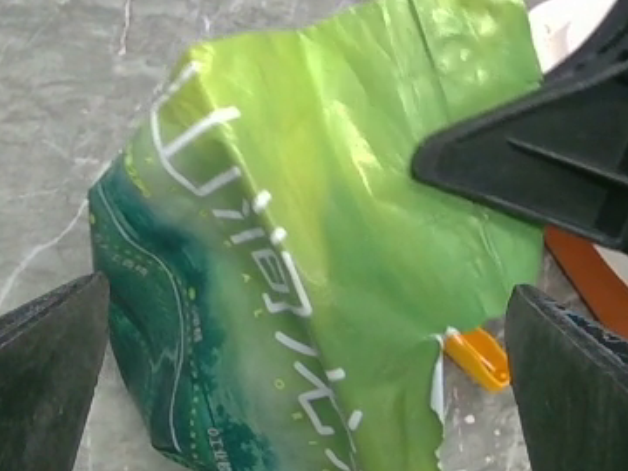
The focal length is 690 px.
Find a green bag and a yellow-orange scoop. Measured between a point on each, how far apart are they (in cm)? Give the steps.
Green bag: pixel (290, 279), depth ≈ 21.5 cm
Yellow-orange scoop: pixel (477, 353), depth ≈ 43.5 cm
Offset in the image plane ≈ 12.5 cm
Depth offset = 43.5 − 21.5 = 22.0 cm
Total distance = √(offset in the image plane² + depth offset²) = √(12.5² + 22.0²) = 25.3 cm
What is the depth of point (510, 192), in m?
0.244
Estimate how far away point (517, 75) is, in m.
0.248
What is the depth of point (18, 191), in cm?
38.3
